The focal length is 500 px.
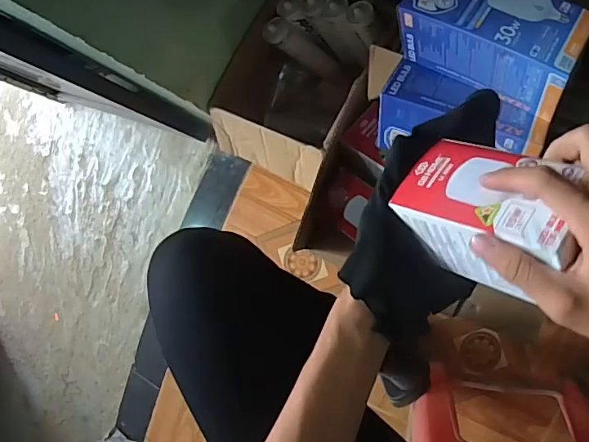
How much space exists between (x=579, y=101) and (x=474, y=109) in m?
0.248

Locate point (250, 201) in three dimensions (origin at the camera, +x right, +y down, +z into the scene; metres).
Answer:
(-0.094, -0.042, 1.060)

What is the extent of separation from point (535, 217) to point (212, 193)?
2.925 ft

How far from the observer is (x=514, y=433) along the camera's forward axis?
2.769 feet

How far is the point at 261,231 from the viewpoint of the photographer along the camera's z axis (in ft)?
3.501

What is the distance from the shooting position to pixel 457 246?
1.018ft

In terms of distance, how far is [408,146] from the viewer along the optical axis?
0.353m

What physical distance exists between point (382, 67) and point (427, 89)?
119mm

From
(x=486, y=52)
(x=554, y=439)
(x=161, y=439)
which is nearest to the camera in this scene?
(x=486, y=52)

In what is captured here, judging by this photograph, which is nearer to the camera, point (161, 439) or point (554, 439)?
point (554, 439)

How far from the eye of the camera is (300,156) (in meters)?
0.807

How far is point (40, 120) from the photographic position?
135.6 centimetres

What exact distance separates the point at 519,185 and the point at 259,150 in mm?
641

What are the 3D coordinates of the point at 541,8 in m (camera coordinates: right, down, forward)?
(0.243, -0.235, 0.453)

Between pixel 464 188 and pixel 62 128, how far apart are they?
52.05 inches

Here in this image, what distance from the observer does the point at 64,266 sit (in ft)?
4.118

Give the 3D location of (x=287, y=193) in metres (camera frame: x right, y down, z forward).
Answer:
(-0.014, -0.057, 1.032)

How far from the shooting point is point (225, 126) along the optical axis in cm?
86.4

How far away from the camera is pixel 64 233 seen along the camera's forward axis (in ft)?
4.196

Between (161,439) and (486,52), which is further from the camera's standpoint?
(161,439)

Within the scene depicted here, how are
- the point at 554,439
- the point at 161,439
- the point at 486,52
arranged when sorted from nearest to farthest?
the point at 486,52 → the point at 554,439 → the point at 161,439

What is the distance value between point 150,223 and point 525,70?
93.5 centimetres
